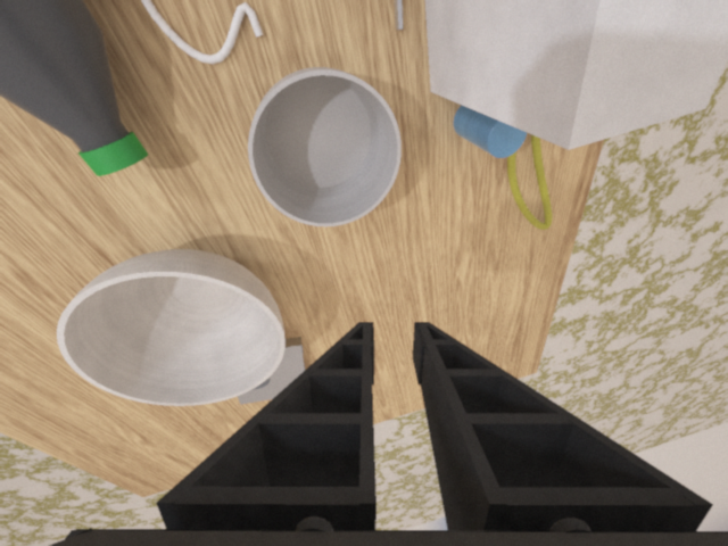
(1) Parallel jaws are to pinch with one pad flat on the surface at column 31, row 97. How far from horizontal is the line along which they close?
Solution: 63°
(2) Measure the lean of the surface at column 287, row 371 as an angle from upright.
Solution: 90°
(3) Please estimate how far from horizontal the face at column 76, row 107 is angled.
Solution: 35°
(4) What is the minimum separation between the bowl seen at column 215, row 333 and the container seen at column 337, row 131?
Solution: 0.053 m
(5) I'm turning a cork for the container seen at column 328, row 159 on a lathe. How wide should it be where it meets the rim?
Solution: 0.086 m
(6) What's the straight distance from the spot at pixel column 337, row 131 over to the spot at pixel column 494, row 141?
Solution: 0.107 m
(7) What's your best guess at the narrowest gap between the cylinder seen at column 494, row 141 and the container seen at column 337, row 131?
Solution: 0.058 m
